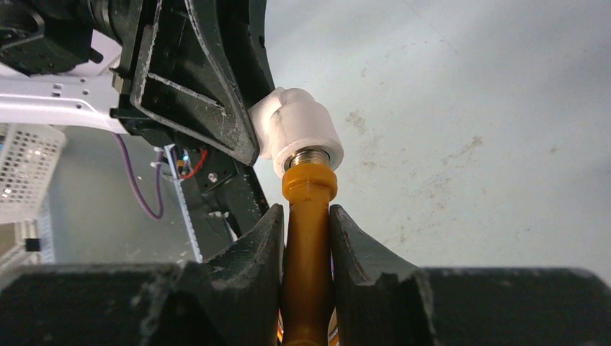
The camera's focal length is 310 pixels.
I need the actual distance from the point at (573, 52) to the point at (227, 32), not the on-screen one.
approx. 358 millimeters
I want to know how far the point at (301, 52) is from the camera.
approx. 472 millimeters
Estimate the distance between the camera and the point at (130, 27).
approx. 179 millimeters
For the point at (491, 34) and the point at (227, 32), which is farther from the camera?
the point at (491, 34)
